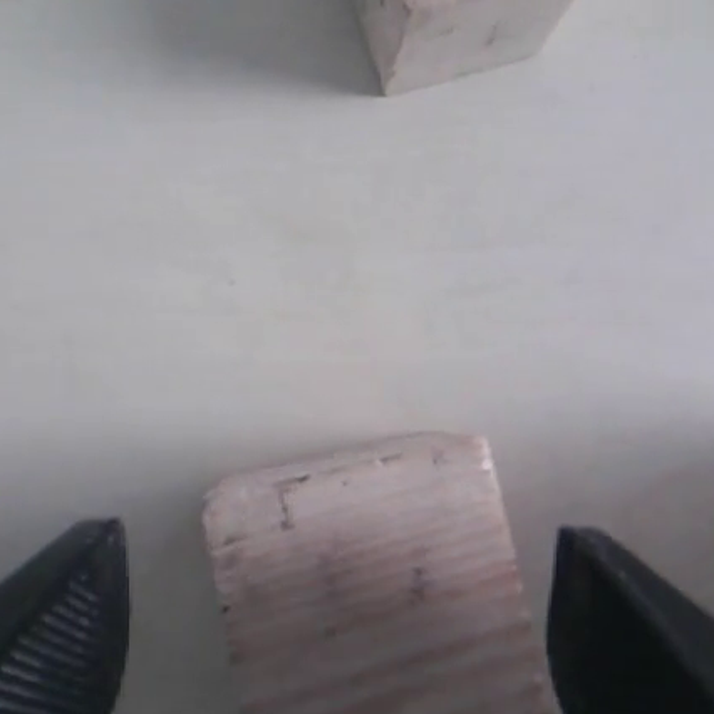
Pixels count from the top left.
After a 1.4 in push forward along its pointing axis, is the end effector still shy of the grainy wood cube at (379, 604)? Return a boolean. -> false
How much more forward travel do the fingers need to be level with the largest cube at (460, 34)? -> approx. 8 cm
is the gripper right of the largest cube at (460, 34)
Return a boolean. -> false
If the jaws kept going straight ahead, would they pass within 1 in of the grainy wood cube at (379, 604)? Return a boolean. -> true
